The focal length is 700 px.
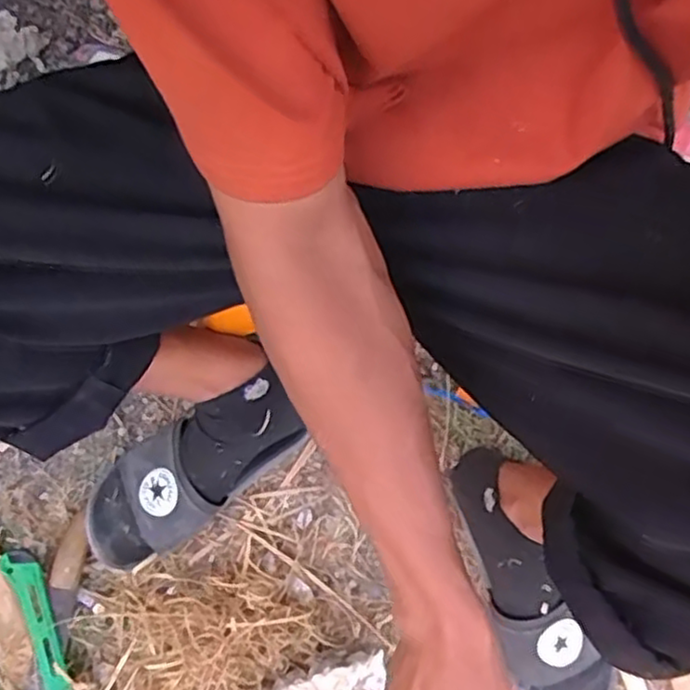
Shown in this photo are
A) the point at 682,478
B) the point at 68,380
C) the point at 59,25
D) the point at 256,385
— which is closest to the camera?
the point at 682,478

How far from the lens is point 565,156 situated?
38.3cm

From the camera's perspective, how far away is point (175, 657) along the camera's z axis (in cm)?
63.4

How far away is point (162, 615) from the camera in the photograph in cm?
63.7

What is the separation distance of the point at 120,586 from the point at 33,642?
0.092m

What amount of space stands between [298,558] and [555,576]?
0.901 feet

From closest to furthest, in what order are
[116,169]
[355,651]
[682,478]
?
[682,478]
[116,169]
[355,651]

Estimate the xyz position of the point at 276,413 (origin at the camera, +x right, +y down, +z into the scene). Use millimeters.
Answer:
(-62, 61, 612)

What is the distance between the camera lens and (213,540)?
2.246 ft

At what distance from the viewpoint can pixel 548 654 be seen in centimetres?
64.5

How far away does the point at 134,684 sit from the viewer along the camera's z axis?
0.629m

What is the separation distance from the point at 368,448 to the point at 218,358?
0.822ft

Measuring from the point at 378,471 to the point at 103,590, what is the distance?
430 millimetres

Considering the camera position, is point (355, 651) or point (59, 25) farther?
point (59, 25)

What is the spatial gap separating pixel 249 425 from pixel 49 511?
244mm

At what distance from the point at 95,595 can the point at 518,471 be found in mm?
416

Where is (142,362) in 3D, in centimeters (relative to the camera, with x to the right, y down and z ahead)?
(-15.4, 1.3, 51.5)

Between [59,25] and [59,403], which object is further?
[59,25]

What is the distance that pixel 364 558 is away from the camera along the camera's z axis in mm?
693

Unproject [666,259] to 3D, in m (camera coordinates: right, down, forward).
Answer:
(0.154, -0.041, 0.361)

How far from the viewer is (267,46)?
0.241 meters

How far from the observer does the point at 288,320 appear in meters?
0.331
